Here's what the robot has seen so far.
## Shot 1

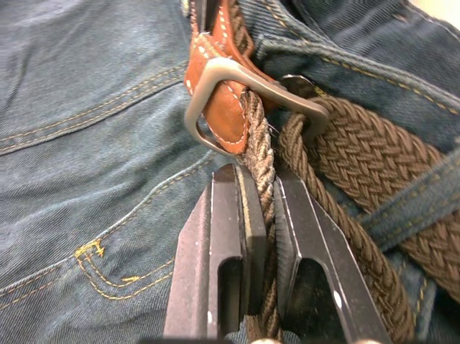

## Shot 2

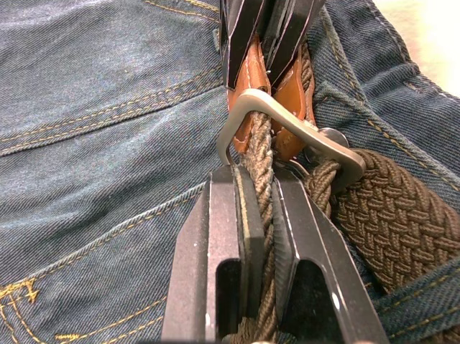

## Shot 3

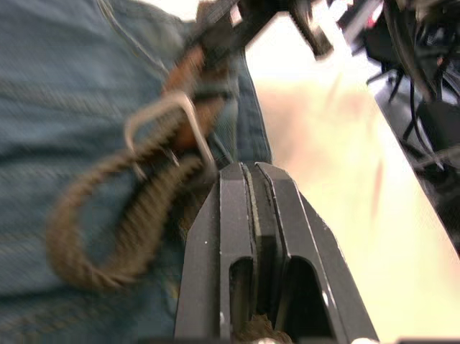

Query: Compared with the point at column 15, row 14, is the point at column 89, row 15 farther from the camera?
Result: yes
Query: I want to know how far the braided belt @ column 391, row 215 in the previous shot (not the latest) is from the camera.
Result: approximately 0.079 m
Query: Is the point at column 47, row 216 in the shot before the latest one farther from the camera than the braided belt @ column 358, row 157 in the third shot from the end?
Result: yes
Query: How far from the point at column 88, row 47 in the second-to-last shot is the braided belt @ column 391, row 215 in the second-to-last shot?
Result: approximately 0.172 m
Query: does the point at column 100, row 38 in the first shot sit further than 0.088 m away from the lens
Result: yes
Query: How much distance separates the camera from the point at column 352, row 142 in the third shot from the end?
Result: approximately 0.089 m
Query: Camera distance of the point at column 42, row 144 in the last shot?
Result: approximately 0.163 m
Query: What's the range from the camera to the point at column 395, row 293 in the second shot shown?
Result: approximately 0.075 m
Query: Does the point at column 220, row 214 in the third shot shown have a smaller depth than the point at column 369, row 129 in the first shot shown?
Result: yes
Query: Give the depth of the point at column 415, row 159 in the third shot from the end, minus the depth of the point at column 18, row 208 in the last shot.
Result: -0.054 m
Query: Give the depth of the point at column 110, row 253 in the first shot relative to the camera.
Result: approximately 0.128 m
